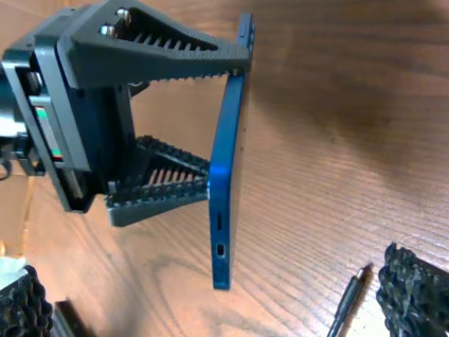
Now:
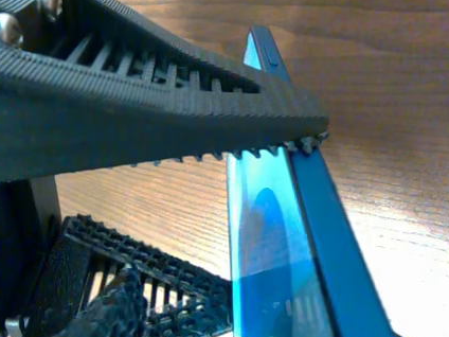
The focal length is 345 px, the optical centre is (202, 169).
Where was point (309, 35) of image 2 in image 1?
[422, 73]
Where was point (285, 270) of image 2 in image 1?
moved
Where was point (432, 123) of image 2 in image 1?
out of view
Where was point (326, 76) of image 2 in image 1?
[436, 115]
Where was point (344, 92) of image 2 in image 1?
out of view
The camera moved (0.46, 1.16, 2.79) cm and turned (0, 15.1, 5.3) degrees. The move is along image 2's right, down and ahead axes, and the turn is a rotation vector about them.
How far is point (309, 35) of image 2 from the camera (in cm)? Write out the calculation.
Same point in image 1: (422, 73)
Lens distortion: small
With the camera's turn undone = (422, 73) rotated by (0, -15.1, -5.3) degrees = (302, 70)
Shift in y = 70 - 35 = 35 px
Pixels from centre = 70 - 169 = -99 px
Depth = (focal length · move down - pixels from centre · move ahead) / shift = (345 · 1.16 - (-99) · 2.79) / 35 = (400.2 - (-276.21)) / 35 = 676.41 / 35 = 19.3 cm
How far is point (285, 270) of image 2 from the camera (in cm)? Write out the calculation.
Same point in image 1: it moved, so can't triangulate
Depth by eye ≈ 6.6 cm
